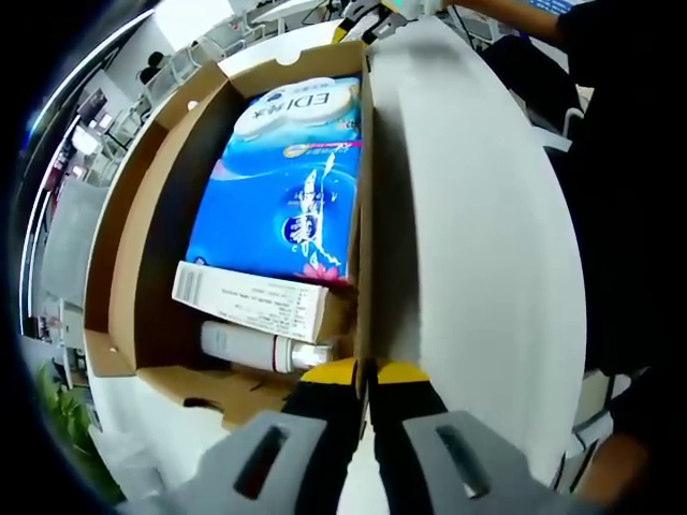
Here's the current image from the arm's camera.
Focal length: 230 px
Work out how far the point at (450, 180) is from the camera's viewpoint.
Approximately 18 centimeters.
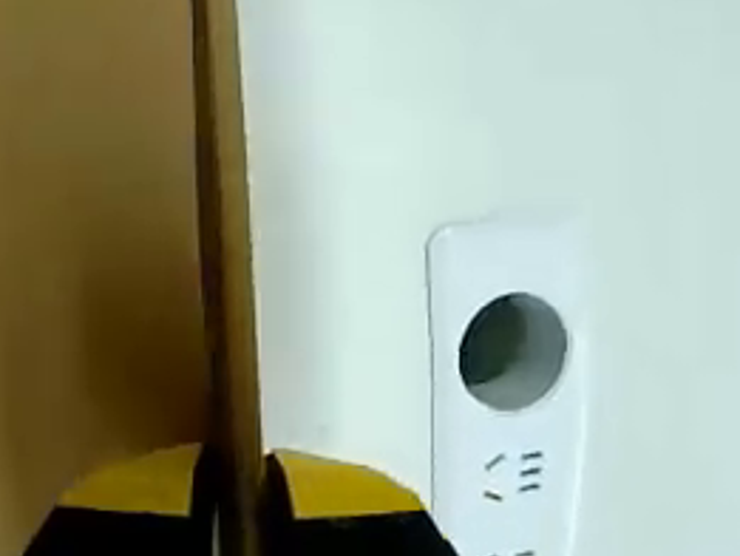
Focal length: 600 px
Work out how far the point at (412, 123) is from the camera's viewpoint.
Approximately 20 centimeters.
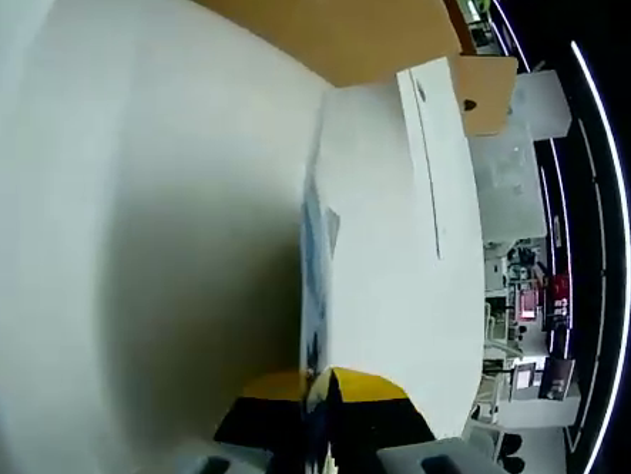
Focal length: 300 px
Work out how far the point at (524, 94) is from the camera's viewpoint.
Approximately 420 centimeters.
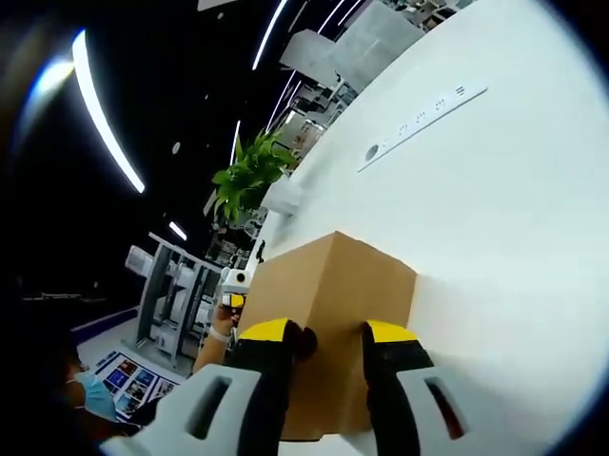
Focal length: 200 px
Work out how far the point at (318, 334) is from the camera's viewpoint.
Approximately 11 centimeters.
